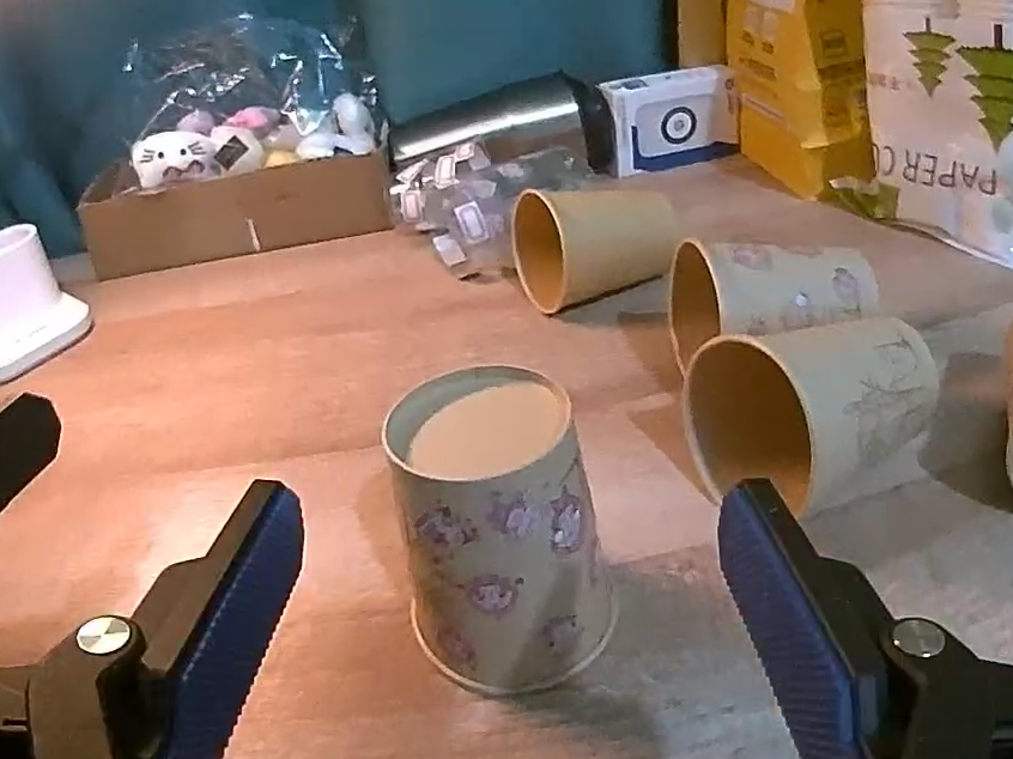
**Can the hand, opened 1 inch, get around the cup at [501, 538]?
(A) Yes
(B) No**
B

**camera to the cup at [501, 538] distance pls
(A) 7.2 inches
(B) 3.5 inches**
A

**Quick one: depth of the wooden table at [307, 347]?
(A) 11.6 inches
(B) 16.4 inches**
B

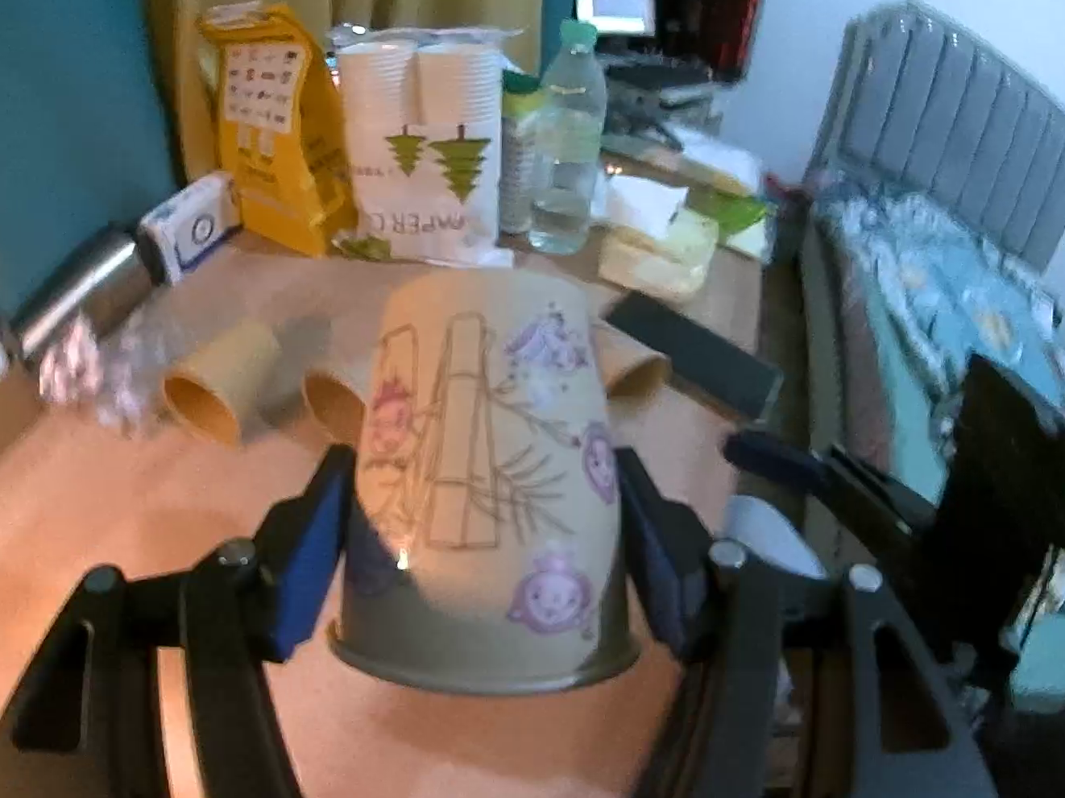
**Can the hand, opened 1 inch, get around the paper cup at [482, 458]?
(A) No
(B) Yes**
A

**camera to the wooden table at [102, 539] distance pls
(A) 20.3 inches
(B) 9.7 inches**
B

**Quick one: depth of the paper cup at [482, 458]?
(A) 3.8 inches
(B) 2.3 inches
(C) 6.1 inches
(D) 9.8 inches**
A

